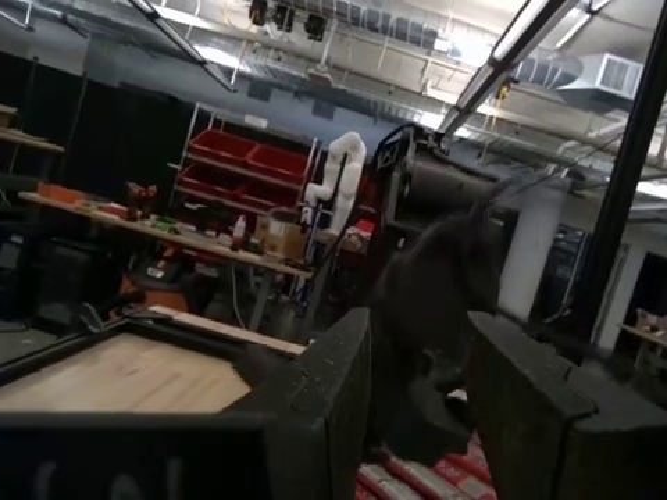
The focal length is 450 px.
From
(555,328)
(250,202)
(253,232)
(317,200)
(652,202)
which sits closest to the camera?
(555,328)

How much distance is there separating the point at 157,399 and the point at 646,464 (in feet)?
1.971

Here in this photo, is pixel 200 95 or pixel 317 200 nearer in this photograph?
pixel 317 200

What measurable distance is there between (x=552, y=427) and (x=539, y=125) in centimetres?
443.7

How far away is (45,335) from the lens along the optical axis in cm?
257.6

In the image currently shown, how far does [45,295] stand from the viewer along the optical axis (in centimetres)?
261.6

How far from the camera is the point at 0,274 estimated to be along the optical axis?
2.640 m

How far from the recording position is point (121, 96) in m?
3.883

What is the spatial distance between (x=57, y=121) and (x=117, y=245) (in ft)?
5.425

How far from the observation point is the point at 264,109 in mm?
4620

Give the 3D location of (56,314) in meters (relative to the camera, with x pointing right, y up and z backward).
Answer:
(-1.500, -0.353, -2.604)

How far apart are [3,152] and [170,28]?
1783 mm

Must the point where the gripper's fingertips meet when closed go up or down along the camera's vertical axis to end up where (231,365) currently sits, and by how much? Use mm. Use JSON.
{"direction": "down", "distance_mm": 162}

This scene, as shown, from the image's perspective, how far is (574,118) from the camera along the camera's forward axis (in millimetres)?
3846

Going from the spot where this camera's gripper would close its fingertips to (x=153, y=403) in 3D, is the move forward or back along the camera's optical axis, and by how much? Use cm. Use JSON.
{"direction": "forward", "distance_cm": 44.9}

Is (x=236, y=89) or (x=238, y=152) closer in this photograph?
(x=238, y=152)

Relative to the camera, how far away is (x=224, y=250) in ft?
9.197

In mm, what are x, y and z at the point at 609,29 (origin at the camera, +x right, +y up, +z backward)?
(1801, 1444, -2762)

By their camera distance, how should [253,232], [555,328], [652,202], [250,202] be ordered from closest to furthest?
[555,328] < [253,232] < [250,202] < [652,202]

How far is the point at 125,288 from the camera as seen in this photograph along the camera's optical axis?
104.45 inches

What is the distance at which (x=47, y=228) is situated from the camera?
286.1cm

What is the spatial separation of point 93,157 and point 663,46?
3.979m

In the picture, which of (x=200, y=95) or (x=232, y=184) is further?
(x=200, y=95)

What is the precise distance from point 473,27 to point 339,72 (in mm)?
1493

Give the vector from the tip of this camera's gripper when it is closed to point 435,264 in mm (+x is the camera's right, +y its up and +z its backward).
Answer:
(34, 12, -131)

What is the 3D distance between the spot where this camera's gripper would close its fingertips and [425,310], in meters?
0.135

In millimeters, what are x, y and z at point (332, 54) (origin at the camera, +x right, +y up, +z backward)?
(2, 1762, -4093)
